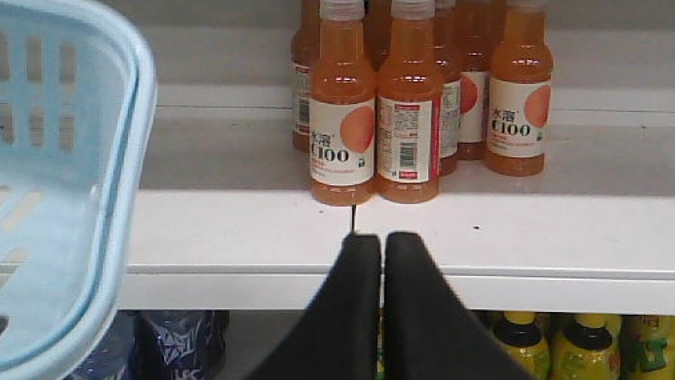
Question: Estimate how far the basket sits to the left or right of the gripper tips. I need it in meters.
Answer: left by 0.168

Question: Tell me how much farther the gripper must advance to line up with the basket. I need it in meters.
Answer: 0.235

